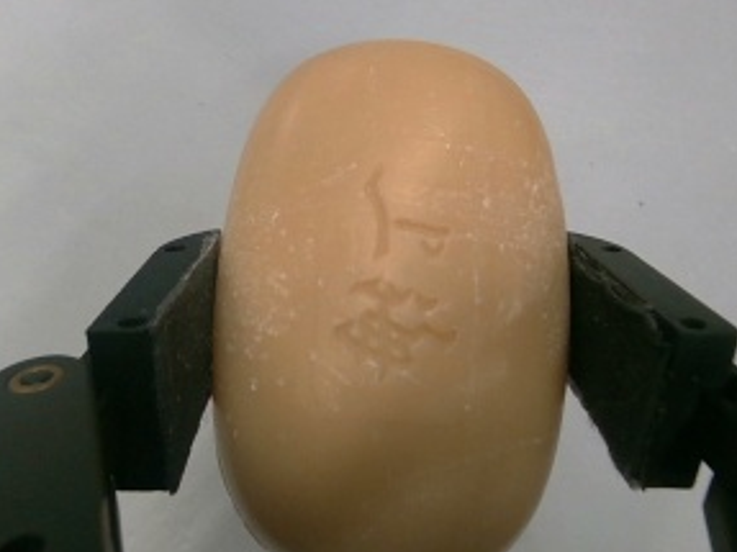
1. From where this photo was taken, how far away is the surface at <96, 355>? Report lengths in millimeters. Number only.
71
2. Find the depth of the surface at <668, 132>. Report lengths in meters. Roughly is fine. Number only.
0.19
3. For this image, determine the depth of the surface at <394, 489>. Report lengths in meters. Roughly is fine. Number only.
0.08
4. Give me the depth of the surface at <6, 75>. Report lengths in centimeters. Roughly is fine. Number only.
17
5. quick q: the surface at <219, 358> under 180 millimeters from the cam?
Yes
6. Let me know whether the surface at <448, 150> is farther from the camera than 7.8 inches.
No
